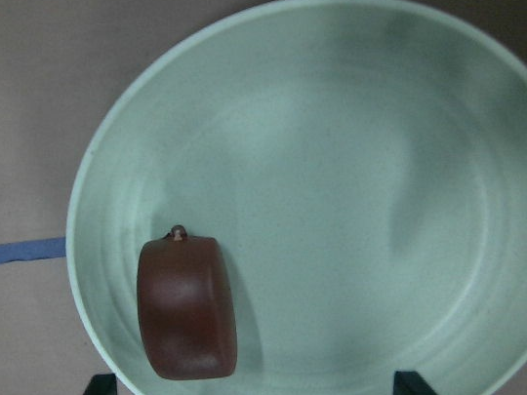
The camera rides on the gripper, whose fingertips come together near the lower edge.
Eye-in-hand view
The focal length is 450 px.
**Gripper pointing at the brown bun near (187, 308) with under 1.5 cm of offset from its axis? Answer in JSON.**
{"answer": false}

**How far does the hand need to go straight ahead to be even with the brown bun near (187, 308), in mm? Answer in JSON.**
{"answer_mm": 11}

